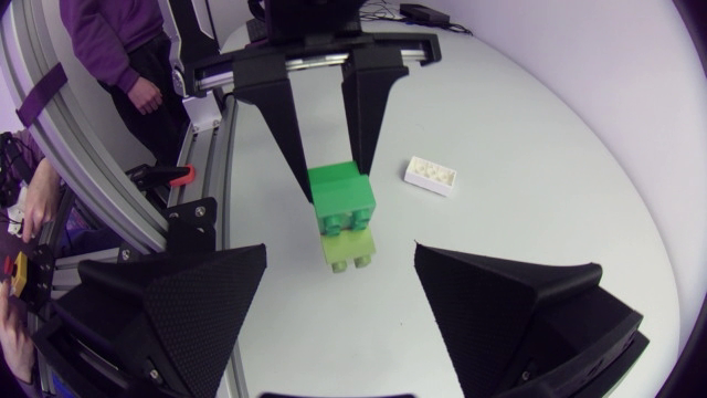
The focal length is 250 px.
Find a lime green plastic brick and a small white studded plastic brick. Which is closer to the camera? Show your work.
Lime green plastic brick: at (349, 247), depth ~ 15.0 cm
Small white studded plastic brick: at (428, 176), depth ~ 31.1 cm
Comparison: 15.0 < 31.1
Closer to the camera: lime green plastic brick
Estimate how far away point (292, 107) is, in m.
0.126
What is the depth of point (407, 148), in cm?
37.2
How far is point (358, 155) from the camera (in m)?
0.151
